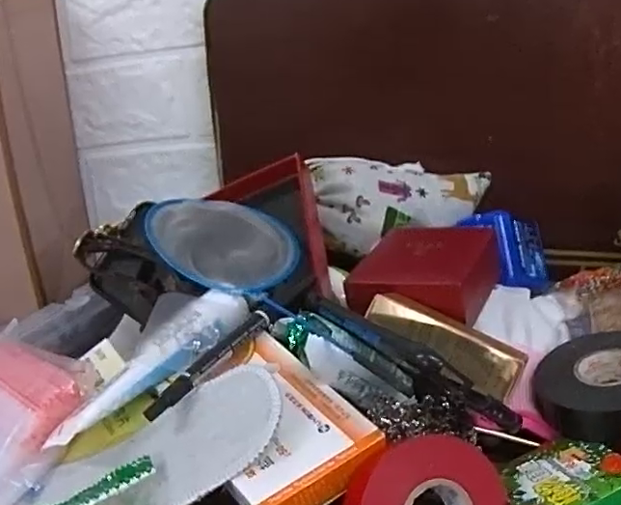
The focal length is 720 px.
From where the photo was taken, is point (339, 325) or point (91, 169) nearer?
point (339, 325)

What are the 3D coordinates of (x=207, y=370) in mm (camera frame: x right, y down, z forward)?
(-49, 55, 338)

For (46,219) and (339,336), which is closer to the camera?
(339,336)

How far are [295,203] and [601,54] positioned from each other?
0.829 ft

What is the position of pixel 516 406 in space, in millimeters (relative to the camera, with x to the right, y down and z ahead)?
(103, 74, 343)

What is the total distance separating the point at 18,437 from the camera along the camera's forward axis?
331mm

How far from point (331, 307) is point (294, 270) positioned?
0.215ft

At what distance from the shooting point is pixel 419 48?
1.679 feet

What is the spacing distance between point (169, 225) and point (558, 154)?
29.7cm

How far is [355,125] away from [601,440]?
30.9cm

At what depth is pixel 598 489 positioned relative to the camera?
0.915 feet

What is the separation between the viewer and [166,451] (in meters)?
0.318

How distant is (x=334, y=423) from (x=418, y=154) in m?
0.285

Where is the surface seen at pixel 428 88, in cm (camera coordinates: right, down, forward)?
(8.5, -12.4, 52.2)

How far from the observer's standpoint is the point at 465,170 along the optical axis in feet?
1.773

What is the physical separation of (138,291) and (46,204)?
0.432ft

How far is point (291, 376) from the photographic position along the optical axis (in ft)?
1.124

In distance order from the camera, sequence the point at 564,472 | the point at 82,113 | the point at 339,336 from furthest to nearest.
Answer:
1. the point at 82,113
2. the point at 339,336
3. the point at 564,472

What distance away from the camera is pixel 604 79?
50.0cm

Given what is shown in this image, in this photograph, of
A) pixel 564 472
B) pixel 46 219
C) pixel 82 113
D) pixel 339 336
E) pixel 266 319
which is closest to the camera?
pixel 564 472

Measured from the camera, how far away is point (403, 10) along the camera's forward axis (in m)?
0.504

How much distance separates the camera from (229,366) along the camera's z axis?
352 mm

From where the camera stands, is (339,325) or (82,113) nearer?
(339,325)
